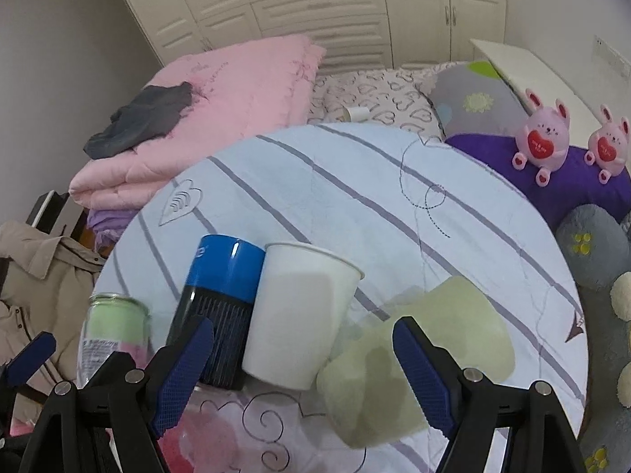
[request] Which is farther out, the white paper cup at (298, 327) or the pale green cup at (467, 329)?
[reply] I think the white paper cup.
